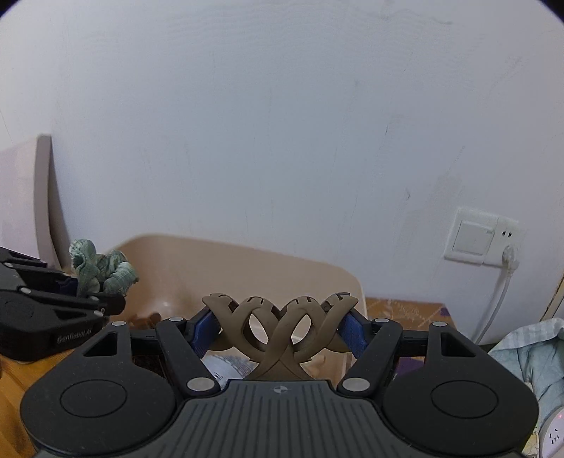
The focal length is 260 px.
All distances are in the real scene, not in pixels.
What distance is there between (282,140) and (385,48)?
0.20 metres

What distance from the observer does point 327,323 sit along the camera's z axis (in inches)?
4.46

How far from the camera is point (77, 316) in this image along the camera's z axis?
140 mm

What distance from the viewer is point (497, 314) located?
397 millimetres

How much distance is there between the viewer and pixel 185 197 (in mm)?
395

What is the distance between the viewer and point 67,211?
449 mm

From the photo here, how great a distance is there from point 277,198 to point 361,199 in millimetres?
121

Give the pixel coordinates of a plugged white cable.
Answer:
(510, 257)

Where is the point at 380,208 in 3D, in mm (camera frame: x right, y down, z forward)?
(140, -56, 358)

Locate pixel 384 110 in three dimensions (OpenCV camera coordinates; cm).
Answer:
(13.3, -18.2, 29.5)

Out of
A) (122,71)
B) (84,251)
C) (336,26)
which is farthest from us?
(122,71)

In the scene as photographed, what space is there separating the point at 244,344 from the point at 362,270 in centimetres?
32.9

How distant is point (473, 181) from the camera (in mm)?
312

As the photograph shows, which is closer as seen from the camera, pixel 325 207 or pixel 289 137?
pixel 289 137

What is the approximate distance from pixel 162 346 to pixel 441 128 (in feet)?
1.28

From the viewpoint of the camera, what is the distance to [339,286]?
0.906 feet

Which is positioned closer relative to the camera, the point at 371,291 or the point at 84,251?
the point at 84,251

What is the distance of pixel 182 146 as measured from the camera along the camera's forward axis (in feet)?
1.17
